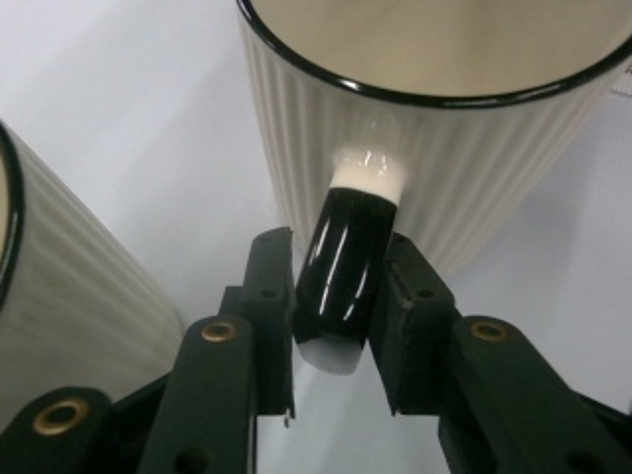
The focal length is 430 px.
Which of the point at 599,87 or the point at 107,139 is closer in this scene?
the point at 599,87

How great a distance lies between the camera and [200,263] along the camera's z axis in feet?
0.544

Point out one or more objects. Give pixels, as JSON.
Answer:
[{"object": "ribbed wall", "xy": [463, 166]}]

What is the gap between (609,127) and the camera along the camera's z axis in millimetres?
193

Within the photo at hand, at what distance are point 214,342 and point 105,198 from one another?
0.140m

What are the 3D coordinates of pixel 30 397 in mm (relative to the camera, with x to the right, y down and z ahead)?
(-45, 25, 64)

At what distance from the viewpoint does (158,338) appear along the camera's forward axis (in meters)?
0.123

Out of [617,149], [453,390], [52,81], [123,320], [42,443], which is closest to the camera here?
[42,443]

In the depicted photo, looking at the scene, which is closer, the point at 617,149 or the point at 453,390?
the point at 453,390

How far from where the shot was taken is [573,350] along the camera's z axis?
0.151 meters

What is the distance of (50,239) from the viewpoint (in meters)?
0.070

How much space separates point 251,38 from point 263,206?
0.338 ft

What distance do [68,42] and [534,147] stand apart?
0.243 metres

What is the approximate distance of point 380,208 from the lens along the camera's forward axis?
0.074 m

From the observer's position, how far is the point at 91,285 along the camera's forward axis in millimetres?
83

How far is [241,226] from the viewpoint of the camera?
17.3 centimetres

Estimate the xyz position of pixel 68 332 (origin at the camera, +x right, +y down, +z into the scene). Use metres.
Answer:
(-0.046, 0.018, 0.075)
